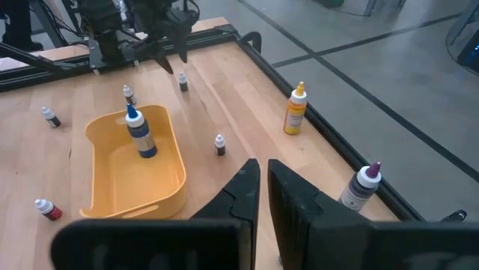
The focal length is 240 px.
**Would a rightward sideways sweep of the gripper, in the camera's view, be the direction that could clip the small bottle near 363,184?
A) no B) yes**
B

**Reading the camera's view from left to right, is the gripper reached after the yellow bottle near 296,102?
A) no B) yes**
A

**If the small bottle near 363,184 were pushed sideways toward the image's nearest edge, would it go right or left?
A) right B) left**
A

